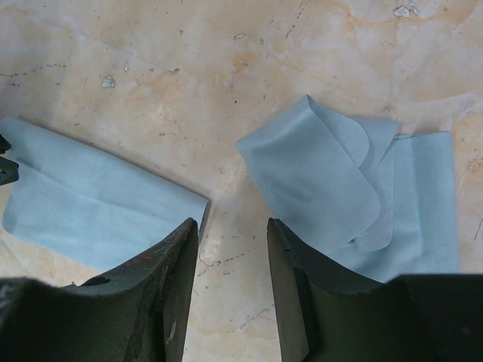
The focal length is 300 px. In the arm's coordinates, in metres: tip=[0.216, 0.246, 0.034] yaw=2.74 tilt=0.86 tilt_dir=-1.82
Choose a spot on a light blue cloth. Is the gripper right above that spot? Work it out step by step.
Light blue cloth: pixel (364, 192)
Spot straight below the gripper: (242, 216)
Gap right in the image ≈ 0.064 m
Gap up in the image ≈ 0.016 m
Image right, in the arm's axes = (cos(yaw), sin(yaw)) = (cos(2.74), sin(2.74)) = (-0.920, 0.391)
Image up, in the arm's axes = (-sin(yaw), cos(yaw)) = (-0.391, -0.920)
Move = gap right × image right + gap up × image up = 0.064 × (-0.920, 0.391) + 0.016 × (-0.391, -0.920) = (-0.065, 0.010) m
New position = tip + move = (0.216, 0.246) + (-0.065, 0.010) = (0.151, 0.256) m
Length of the move = √((-0.065)² + 0.010²) = 0.066 m
Lined up (within 0.02 m)? 0.066 ≥ 0.02, so no
